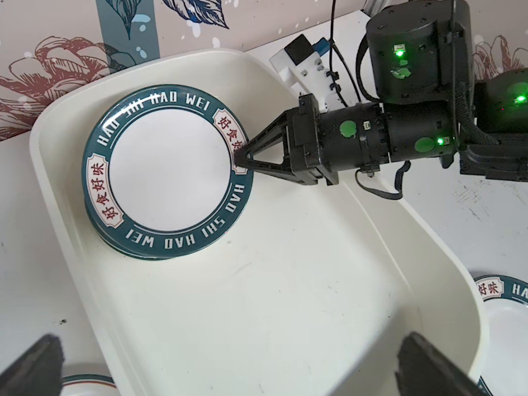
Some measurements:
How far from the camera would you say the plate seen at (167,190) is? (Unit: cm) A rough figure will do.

Maybe 41 cm.

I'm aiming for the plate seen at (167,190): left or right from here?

Left, that's it.

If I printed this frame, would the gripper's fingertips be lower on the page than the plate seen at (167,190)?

Yes.

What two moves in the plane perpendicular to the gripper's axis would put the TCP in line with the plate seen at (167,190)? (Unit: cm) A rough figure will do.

The gripper should go 7 cm left and 14 cm down.

